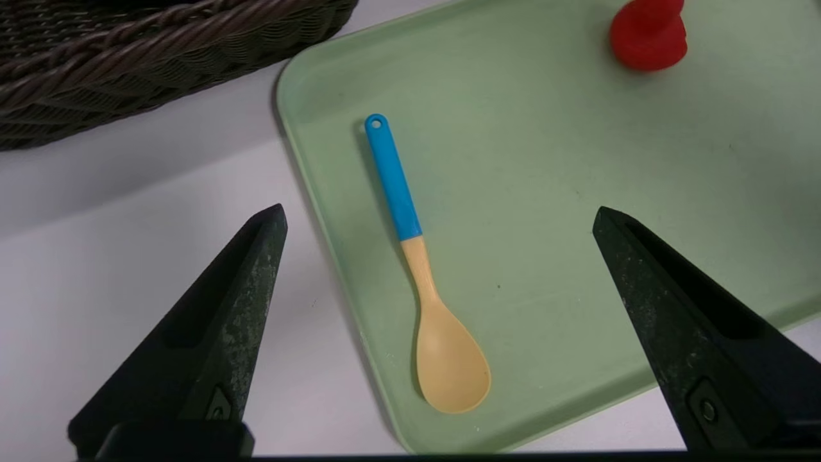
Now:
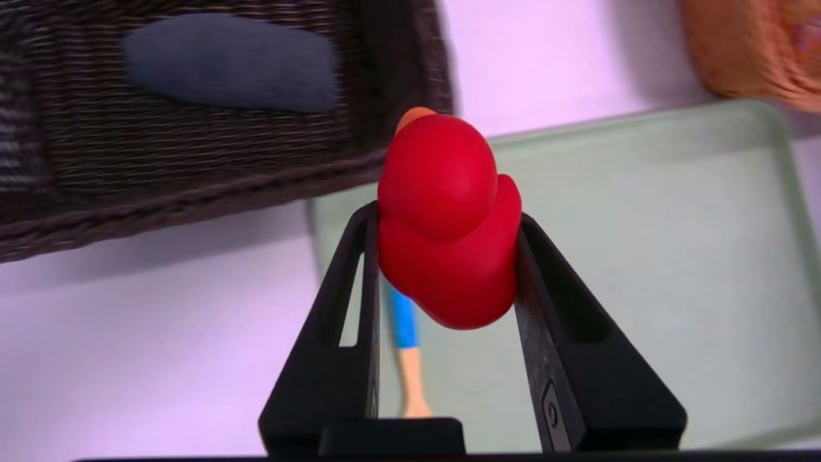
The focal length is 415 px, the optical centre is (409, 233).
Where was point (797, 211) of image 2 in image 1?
out of view
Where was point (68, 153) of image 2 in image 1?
out of view
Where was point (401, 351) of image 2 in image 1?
[404, 244]
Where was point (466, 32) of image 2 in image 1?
out of view
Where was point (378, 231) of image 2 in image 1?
on the gripper
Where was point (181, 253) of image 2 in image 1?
[138, 181]
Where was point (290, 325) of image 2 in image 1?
hidden
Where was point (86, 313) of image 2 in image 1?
[40, 264]
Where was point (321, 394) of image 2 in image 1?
on the gripper
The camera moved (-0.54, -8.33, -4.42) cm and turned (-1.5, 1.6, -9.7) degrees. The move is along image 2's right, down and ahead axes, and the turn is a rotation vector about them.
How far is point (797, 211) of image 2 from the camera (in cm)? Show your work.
Match in image 1: out of view, so can't triangulate
Depth by eye ≈ 33.7 cm
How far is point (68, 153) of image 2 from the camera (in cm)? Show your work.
Match in image 1: out of view, so can't triangulate
Depth by eye ≈ 28.7 cm
